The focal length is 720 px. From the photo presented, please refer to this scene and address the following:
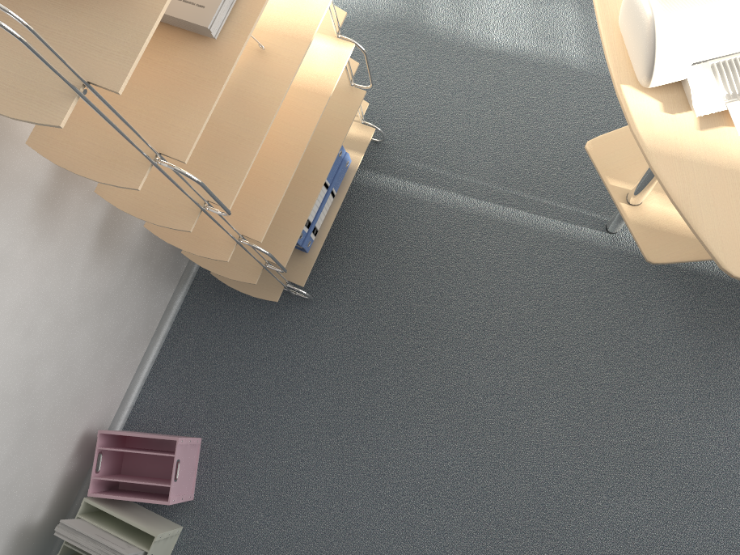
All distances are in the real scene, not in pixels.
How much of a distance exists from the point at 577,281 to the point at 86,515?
1599 mm

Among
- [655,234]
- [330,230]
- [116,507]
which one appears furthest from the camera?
[330,230]

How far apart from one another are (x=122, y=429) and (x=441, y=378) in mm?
1018

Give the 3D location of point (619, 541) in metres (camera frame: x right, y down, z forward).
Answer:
(0.70, 0.74, 2.03)

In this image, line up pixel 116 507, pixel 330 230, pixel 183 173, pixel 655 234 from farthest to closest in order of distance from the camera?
pixel 330 230 → pixel 116 507 → pixel 655 234 → pixel 183 173

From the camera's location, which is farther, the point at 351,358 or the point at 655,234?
the point at 351,358

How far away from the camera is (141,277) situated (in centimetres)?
207

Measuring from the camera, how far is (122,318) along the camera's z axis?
2057 millimetres

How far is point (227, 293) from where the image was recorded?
2321mm

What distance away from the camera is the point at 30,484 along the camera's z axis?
1919 mm

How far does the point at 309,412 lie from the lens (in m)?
2.21

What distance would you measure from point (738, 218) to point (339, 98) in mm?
1067

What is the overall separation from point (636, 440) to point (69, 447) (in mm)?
1630

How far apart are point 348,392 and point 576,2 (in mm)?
1501

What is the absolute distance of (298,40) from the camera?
150 cm

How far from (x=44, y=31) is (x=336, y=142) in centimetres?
106

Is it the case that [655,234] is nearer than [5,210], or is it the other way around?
[5,210]

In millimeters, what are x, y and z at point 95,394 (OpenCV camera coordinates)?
(-797, 339, 2070)

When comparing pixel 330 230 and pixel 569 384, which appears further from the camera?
pixel 330 230

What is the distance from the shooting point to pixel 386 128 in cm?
239

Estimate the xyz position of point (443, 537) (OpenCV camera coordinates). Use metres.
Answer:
(0.21, 0.75, 2.09)

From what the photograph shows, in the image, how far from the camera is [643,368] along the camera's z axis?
6.98ft

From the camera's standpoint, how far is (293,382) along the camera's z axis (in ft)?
7.33
